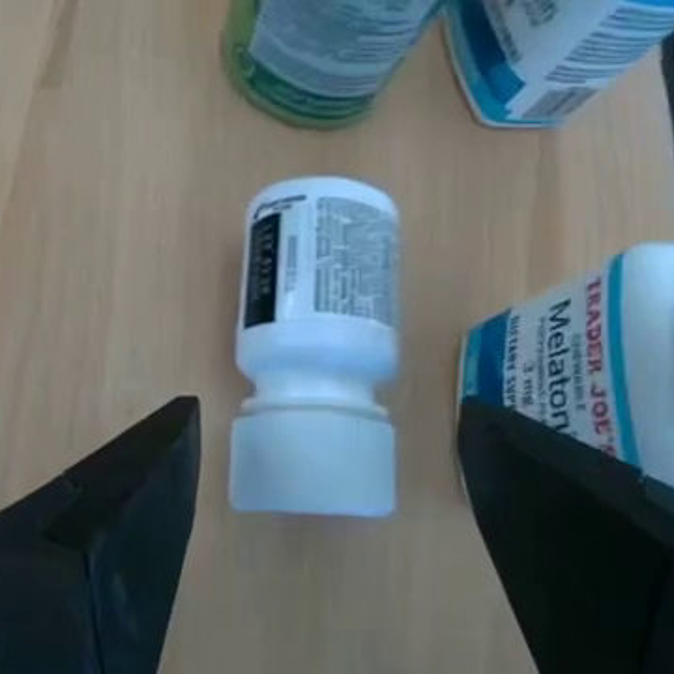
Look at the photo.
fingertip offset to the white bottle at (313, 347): 1 mm to the left / 14 mm up / 9 mm forward
